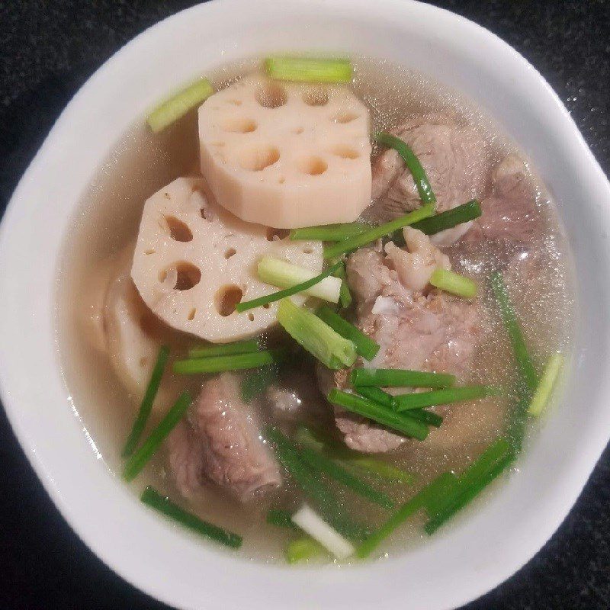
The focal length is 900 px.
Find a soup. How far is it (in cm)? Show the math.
Location: (335, 343)
Opposite edges: (76, 408), (553, 206)
Span in the image = sqrt((553 - 76)^2 + (408 - 206)^2) = 518 px
True span ≈ 16.9 cm
Depth = focal length * true span / span in the image = 900 * 16.9 / 518 = 29.4 cm
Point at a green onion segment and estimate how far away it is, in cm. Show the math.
Location: (146, 402)
Opposite edges: (126, 457), (167, 346)
Span in the image = sqrt((167 - 126)^2 + (457 - 346)^2) = 118 px
True span ≈ 3.8 cm
Depth = focal length * true span / span in the image = 900 * 3.8 / 118 = 29.0 cm
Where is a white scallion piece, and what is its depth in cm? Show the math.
Location: (296, 277)
Opposite edges: (258, 265), (340, 292)
Span in the image = sqrt((340 - 258)^2 + (292 - 265)^2) = 86 px
True span ≈ 2.6 cm
Depth = focal length * true span / span in the image = 900 * 2.6 / 86 = 27.2 cm
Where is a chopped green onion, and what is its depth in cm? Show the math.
Location: (514, 332)
Opposite edges: (494, 273), (532, 390)
Span in the image = sqrt((532 - 494)^2 + (390 - 273)^2) = 123 px
True span ≈ 4.2 cm
Depth = focal length * true span / span in the image = 900 * 4.2 / 123 = 30.7 cm
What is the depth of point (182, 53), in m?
0.294
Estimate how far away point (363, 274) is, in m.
0.282
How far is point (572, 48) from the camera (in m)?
0.356
